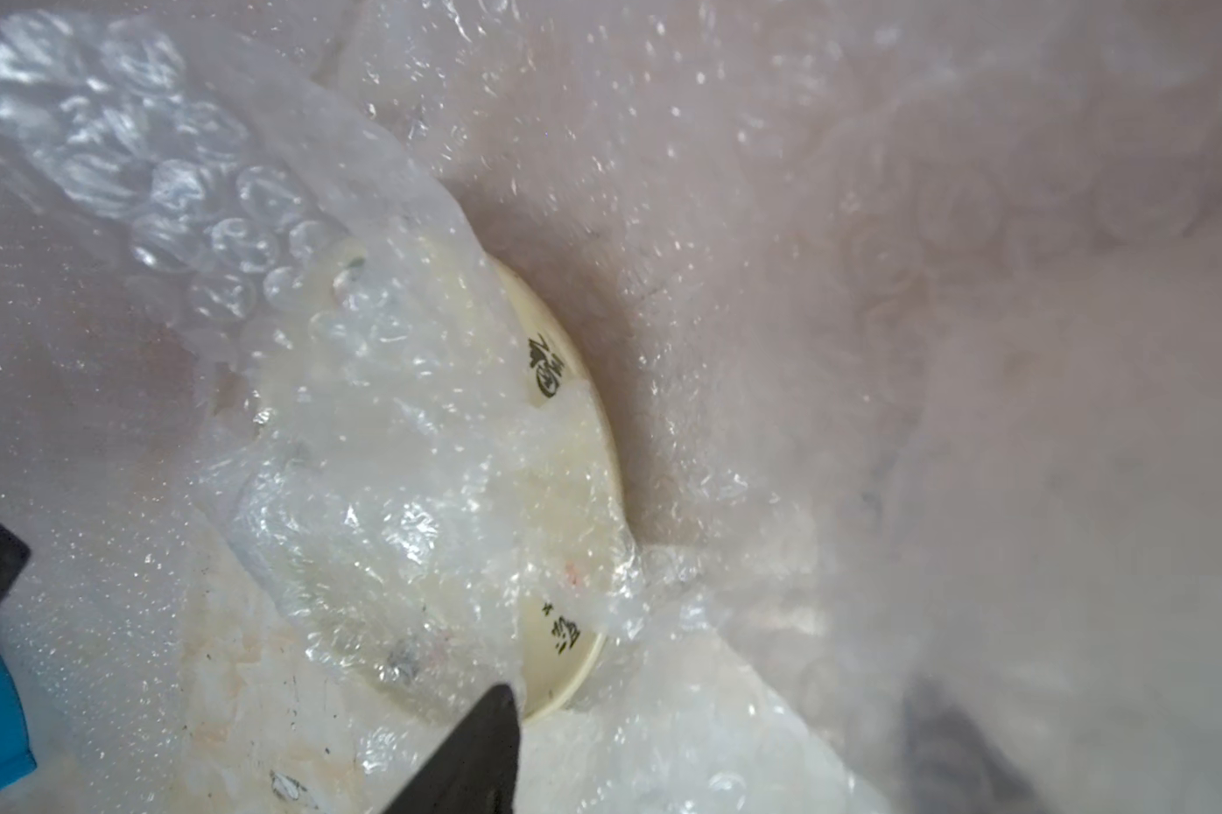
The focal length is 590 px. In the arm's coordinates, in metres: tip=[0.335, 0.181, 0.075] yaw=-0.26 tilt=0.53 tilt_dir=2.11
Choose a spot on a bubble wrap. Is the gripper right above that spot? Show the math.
Bubble wrap: at (1007, 205)
Spot straight below the gripper: (799, 572)
Gap right in the picture ≈ 0.045 m
Gap up in the picture ≈ 0.085 m
Picture right, in the arm's axes = (cos(yaw), sin(yaw)) = (cos(-0.26), sin(-0.26)) = (0.966, -0.257)
Picture up, in the arm's axes = (-sin(yaw), cos(yaw)) = (0.257, 0.966)
Move = gap right * picture right + gap up * picture up = 0.045 * (0.966, -0.257) + 0.085 * (0.257, 0.966) = (0.065, 0.071) m
New position = tip + move = (0.335, 0.181) + (0.065, 0.071) = (0.400, 0.252) m
Length of the move = sqrt(0.065^2 + 0.071^2) = 0.096 m
Lined up (within 0.02 m)? 0.096 >= 0.02, so no
